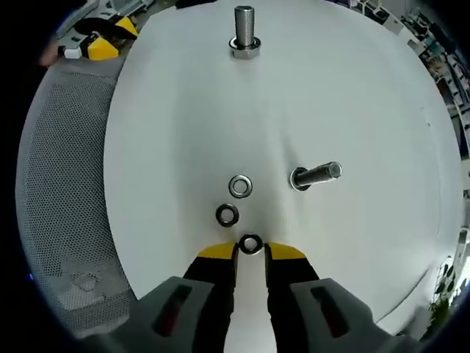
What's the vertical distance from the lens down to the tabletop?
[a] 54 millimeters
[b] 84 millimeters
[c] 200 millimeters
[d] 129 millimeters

d

